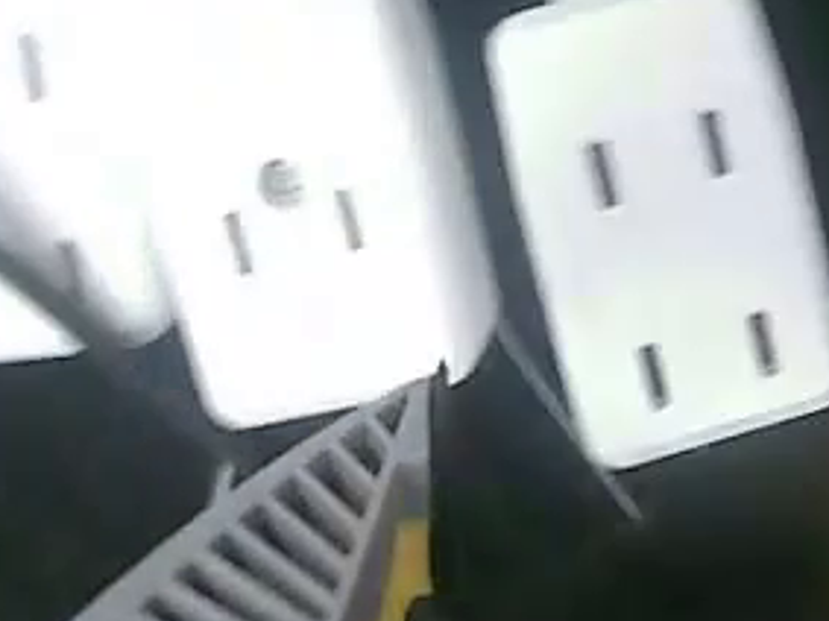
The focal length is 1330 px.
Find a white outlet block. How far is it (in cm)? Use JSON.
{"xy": [645, 103], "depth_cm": 13.6}
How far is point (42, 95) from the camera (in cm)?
13.5
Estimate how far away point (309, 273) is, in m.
0.134
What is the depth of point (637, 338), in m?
0.139
